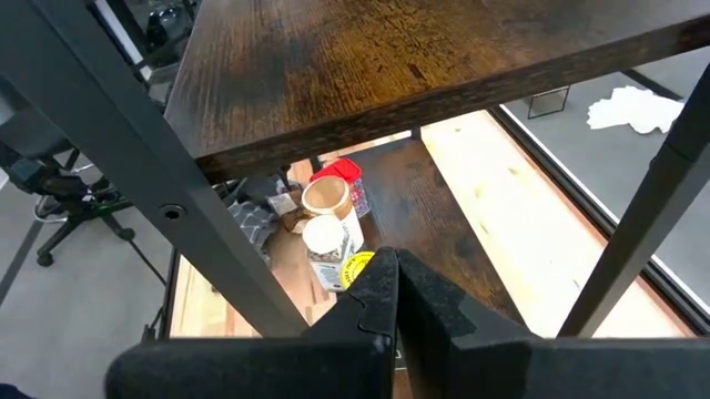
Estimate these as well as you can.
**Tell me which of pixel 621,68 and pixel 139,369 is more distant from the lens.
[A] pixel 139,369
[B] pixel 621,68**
B

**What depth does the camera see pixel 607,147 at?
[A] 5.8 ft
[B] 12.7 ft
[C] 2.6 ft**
A

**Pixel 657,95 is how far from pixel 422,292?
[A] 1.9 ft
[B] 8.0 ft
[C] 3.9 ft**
B

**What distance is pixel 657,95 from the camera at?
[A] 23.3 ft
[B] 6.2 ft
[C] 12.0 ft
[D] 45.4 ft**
B

